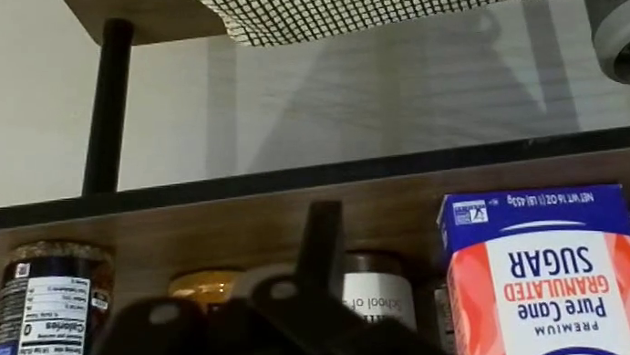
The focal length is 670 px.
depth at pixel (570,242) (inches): 12.5
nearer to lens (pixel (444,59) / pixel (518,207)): pixel (518,207)
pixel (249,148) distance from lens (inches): 30.3
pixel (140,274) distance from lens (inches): 16.3
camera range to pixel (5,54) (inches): 34.6
